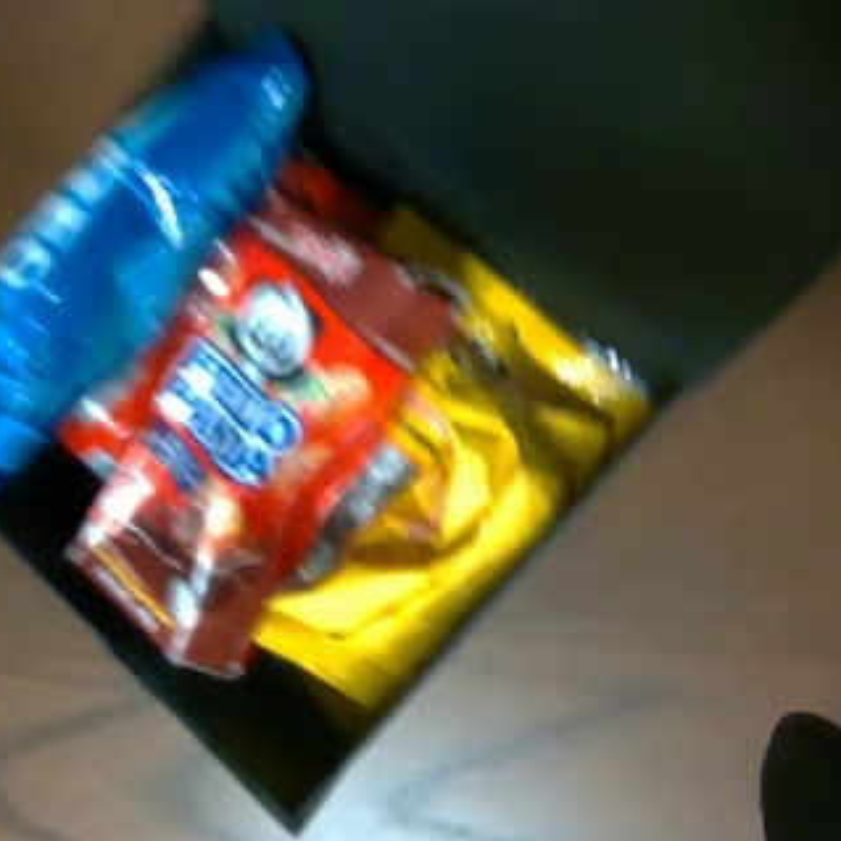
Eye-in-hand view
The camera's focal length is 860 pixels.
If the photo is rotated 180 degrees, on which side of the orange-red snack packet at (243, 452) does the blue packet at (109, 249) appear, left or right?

Right

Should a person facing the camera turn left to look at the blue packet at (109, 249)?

No

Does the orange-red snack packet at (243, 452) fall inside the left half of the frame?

Yes

